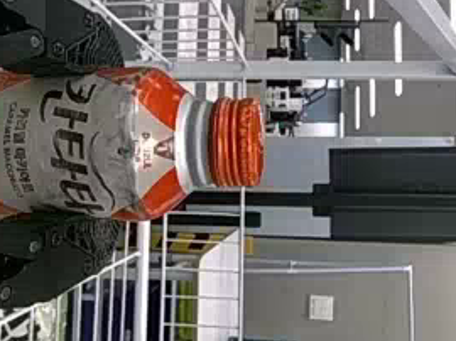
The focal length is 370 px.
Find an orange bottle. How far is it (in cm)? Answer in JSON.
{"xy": [100, 144], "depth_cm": 13.0}
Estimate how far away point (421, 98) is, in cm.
469.7
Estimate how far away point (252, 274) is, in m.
1.95
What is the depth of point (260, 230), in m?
2.02
